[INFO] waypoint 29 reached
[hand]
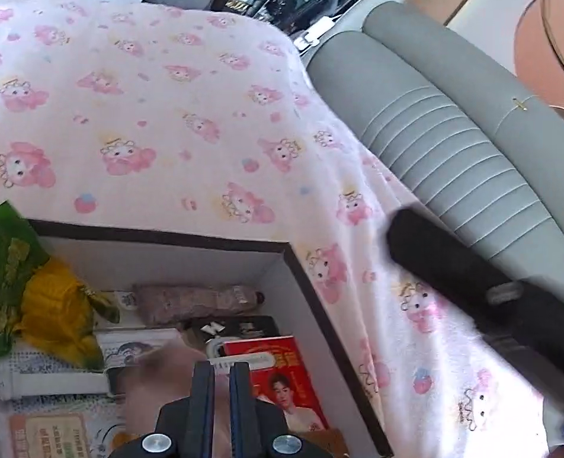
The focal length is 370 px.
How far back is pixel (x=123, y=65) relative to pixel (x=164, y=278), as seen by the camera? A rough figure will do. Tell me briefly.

Roughly 310 millimeters.

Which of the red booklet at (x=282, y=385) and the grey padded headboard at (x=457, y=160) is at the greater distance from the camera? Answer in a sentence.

The grey padded headboard is more distant.

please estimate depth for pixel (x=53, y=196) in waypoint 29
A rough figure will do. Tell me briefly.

Estimated at 345 millimeters.

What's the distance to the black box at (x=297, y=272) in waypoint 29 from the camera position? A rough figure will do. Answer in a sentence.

The camera is 371 millimeters from the black box at (x=297, y=272) in waypoint 29.

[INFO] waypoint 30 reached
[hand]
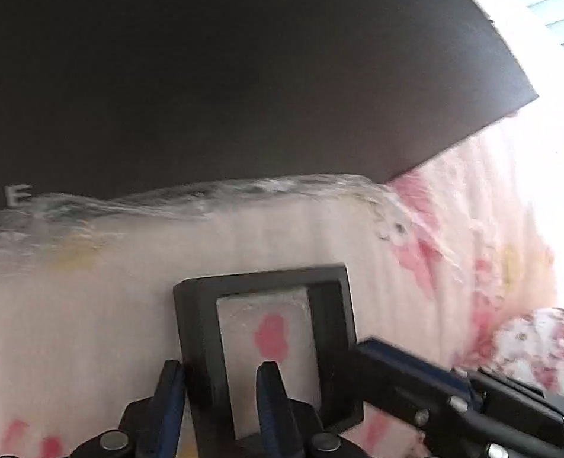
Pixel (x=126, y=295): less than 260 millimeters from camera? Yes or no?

yes

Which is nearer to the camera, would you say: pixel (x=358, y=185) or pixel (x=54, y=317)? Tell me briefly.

Pixel (x=54, y=317), by the look of it.

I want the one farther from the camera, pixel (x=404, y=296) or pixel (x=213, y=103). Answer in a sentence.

Pixel (x=404, y=296), it's more distant.

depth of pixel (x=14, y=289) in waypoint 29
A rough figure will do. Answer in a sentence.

Its depth is about 205 millimeters.

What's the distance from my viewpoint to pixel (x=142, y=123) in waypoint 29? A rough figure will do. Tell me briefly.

533 millimeters, roughly.

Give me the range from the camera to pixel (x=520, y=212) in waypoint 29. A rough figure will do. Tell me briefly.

734 millimeters.

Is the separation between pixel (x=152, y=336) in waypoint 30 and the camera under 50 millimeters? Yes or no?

no

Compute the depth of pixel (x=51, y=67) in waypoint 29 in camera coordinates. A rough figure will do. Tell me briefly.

490 millimeters.

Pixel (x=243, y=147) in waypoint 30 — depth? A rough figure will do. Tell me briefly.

Estimated at 112 millimeters.

